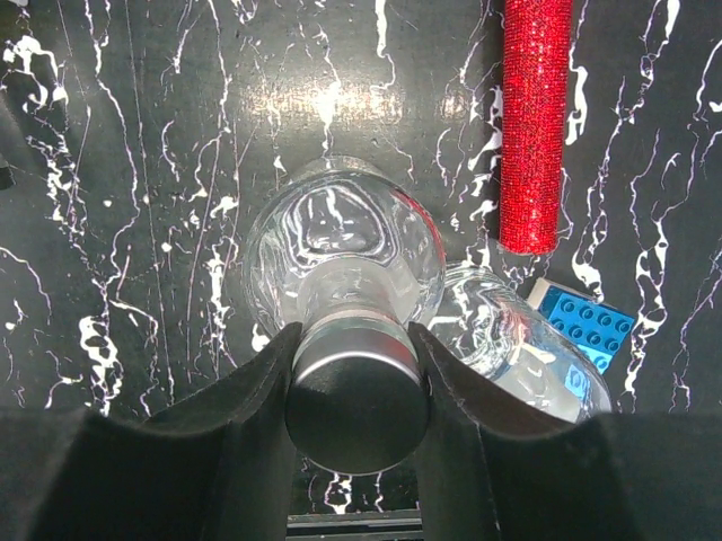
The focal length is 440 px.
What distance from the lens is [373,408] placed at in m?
0.100

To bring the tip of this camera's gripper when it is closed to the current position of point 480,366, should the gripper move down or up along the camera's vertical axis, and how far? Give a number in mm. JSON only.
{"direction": "down", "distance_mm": 25}

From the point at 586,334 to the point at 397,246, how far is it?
0.222 m

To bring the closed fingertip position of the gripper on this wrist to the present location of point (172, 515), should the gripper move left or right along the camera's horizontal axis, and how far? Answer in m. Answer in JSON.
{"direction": "left", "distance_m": 0.020}

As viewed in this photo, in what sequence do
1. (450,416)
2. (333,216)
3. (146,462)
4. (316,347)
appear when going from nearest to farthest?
(146,462) → (450,416) → (316,347) → (333,216)

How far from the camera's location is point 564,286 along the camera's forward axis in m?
0.337

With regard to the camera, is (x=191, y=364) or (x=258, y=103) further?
(x=191, y=364)

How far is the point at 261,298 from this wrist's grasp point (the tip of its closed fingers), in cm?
5.3

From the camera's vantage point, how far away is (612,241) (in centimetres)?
34.7

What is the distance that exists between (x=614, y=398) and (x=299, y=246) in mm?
357

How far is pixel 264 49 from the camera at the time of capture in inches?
11.31

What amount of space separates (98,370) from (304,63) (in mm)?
280

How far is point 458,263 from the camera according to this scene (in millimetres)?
341

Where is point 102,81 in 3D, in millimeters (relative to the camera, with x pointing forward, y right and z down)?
(286, -169, -126)

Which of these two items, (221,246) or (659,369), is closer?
(221,246)

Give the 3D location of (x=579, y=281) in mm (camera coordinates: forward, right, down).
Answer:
(355, 176, 5)

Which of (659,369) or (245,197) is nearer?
(245,197)

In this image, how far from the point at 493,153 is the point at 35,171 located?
0.320m

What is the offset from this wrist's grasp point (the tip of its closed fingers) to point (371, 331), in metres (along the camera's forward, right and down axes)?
(-0.043, 0.004, -0.006)

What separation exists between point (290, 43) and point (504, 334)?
226 mm

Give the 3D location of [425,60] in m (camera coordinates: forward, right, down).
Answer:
(0.297, 0.043, -0.145)

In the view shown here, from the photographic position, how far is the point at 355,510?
411mm

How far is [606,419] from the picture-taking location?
35 mm

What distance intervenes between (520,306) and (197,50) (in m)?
0.259

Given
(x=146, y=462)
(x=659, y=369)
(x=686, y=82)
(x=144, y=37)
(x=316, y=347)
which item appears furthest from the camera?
(x=659, y=369)

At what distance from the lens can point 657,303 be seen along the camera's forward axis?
1.205 ft

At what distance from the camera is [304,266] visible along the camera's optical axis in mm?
170
